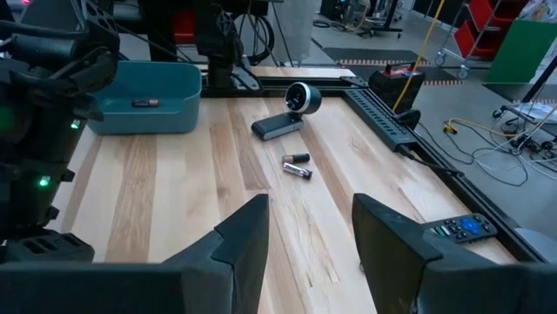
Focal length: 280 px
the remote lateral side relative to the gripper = Right.
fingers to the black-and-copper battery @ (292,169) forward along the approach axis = 34.1cm.
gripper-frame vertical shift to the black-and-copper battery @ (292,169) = Down: 12.8cm.
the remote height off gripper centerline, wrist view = Down: 18.3cm.
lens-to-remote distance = 40.5cm.
